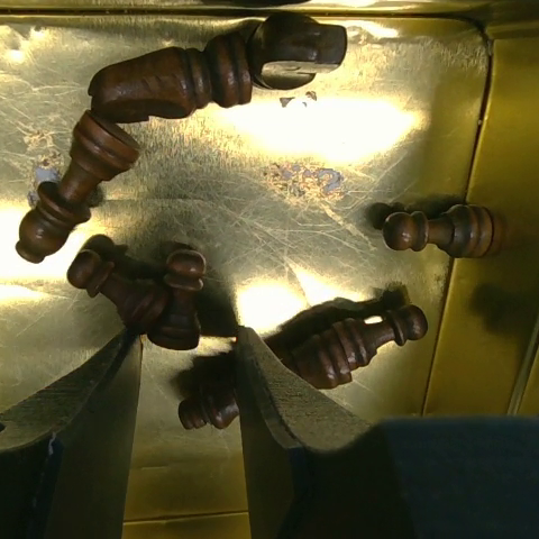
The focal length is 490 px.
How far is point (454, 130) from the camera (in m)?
0.138
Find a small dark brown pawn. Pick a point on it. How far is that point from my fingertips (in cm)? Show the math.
Where the fingertips would meet: at (187, 337), depth ≈ 14.9 cm
Small dark brown pawn: at (463, 230), depth ≈ 13.5 cm
Ahead = object depth - fingertip depth = 13.5 - 14.9 = -1.4 cm
Right of the fingertips ≈ 7.8 cm
Down from the fingertips ≈ -3.1 cm
Straight-line distance = √(ahead² + right² + down²) = √((-1.4)² + 7.8² + (-3.1)²) = 8.5 cm
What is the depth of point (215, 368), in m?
0.161
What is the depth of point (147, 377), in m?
0.160
